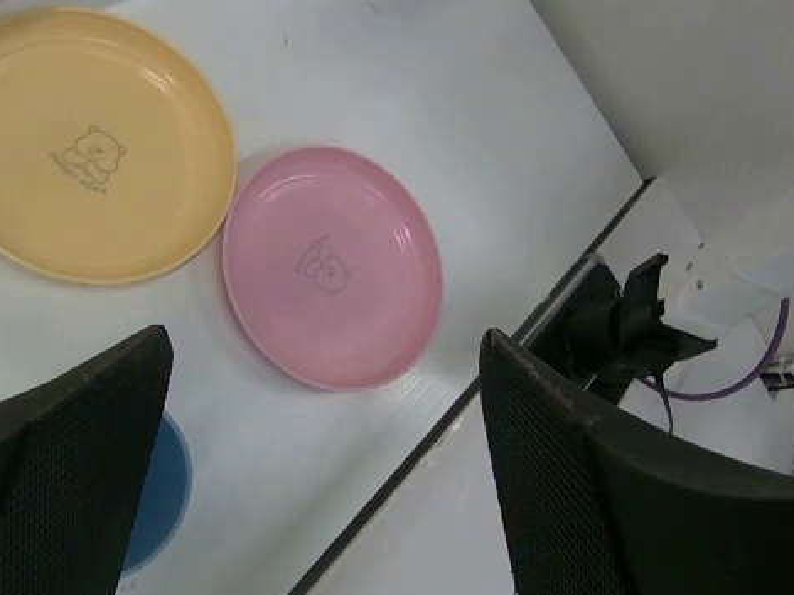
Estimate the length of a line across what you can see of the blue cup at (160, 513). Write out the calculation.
Actual span: about 5.8 cm
Endpoints: (149, 561), (181, 433)
Span in pixels = sqrt((181 - 149)^2 + (561 - 433)^2) = 132 px
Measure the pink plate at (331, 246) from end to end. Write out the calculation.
Actual span: about 19.7 cm
Endpoints: (332, 149), (332, 388)
Span in pixels = 388 - 149 = 239 px
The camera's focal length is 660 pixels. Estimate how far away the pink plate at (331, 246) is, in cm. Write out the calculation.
Depth = focal length * actual span / span in pixels = 660 * 19.7 / 239 = 54.4 cm
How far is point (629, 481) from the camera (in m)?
0.070
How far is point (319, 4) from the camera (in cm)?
60.8
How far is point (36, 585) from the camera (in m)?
0.088
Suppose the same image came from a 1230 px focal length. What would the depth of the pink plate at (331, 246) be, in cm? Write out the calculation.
Depth = focal length * actual span / span in pixels = 1230 * 19.7 / 239 = 101.4 cm
